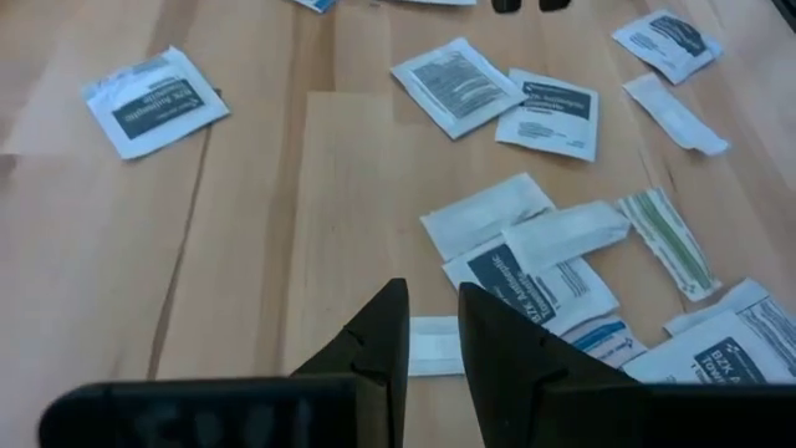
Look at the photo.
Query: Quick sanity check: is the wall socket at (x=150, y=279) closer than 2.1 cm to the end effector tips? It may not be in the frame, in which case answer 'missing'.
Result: missing
